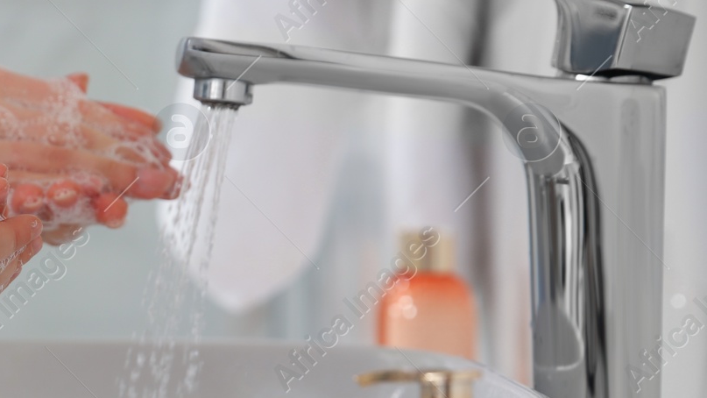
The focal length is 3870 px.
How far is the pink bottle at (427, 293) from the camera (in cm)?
222.5
